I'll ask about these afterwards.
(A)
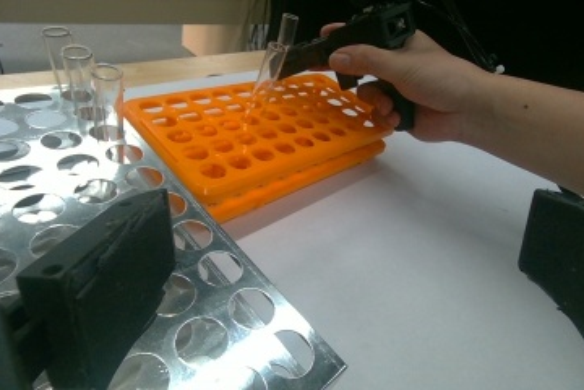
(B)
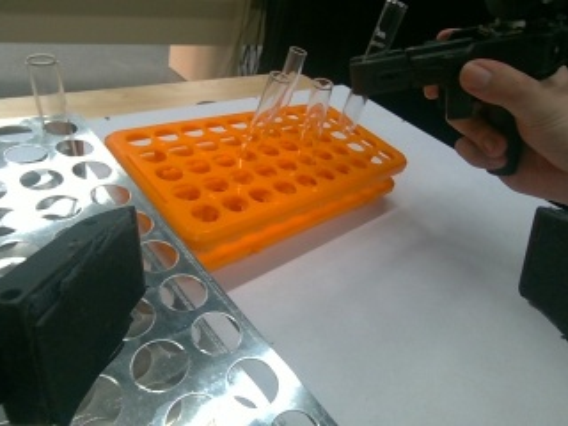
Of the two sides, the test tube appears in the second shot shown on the left.
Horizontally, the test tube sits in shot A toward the left.
